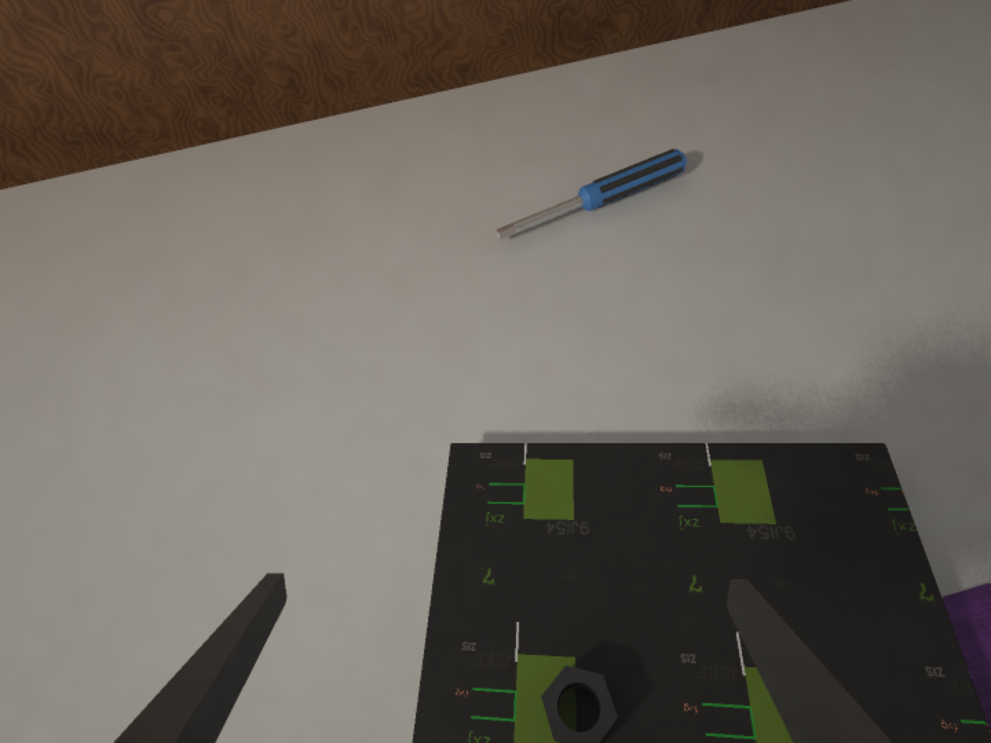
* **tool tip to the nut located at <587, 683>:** 7.7cm
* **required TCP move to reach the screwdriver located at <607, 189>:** right by 5.4cm / up by 7.6cm / forward by 23.0cm
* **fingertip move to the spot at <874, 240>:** right by 18.1cm / up by 5.2cm / forward by 19.5cm
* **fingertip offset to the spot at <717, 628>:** right by 6.7cm / down by 5.7cm / forward by 5.4cm
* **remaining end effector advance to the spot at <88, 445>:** 14.7cm
